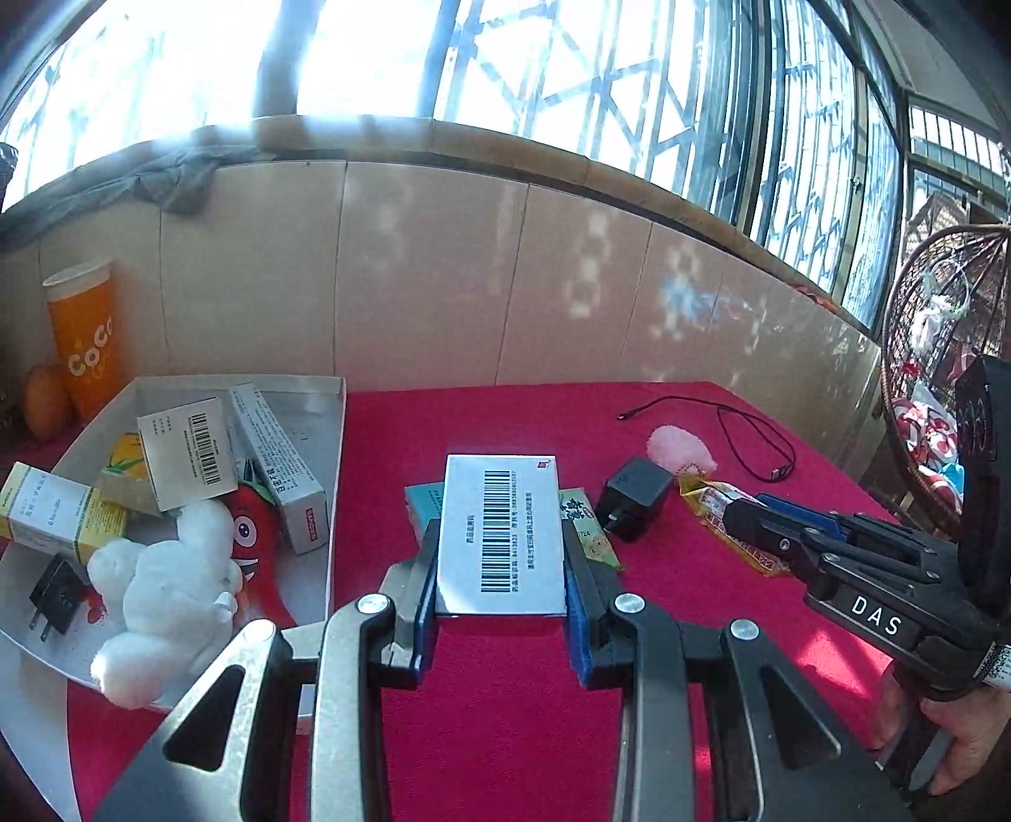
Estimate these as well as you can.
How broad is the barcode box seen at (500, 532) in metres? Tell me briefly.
0.032 m, roughly.
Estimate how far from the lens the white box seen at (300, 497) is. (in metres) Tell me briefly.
0.202 m.
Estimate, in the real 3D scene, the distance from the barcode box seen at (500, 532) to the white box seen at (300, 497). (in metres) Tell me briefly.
Approximately 0.155 m.
